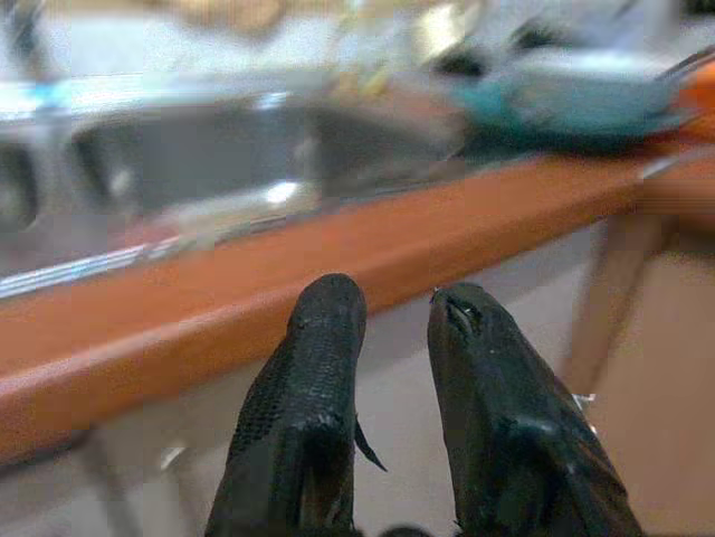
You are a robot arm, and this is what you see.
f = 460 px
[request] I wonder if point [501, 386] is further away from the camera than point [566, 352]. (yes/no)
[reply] No
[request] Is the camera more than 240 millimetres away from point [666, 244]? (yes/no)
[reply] Yes
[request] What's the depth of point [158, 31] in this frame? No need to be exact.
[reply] 625 millimetres
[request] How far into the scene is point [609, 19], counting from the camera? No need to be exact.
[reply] 761 millimetres
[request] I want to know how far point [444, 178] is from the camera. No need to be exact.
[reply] 356 millimetres
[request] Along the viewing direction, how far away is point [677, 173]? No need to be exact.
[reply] 387 millimetres
